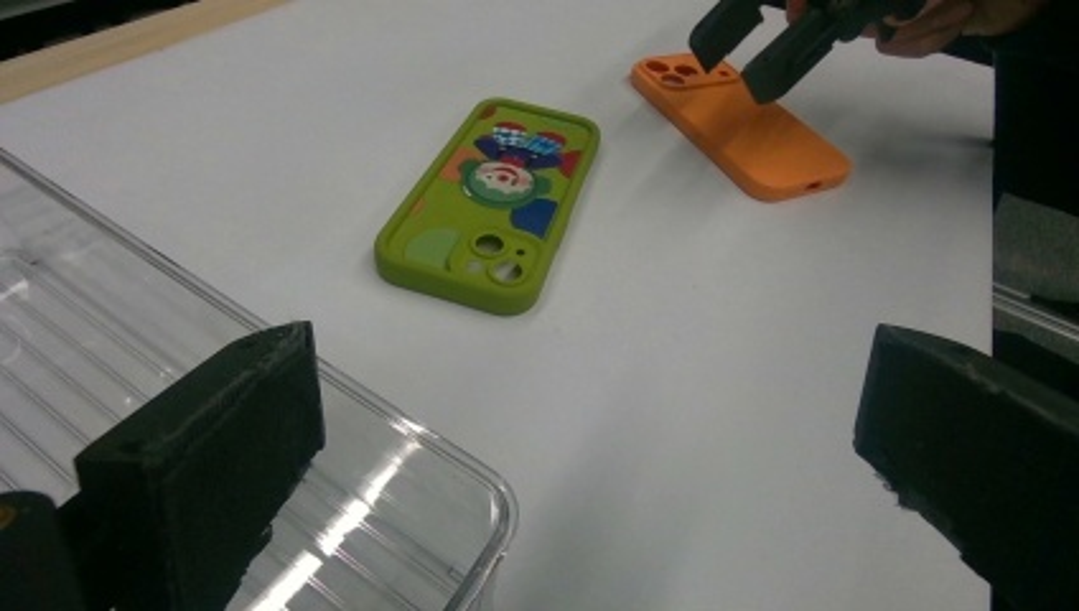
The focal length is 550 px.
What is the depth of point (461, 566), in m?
0.171
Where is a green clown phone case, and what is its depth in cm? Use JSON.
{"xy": [469, 235], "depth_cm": 25.0}
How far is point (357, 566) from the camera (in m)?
0.167
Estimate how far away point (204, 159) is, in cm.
28.6
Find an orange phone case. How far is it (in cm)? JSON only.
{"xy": [779, 161], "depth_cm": 32.2}
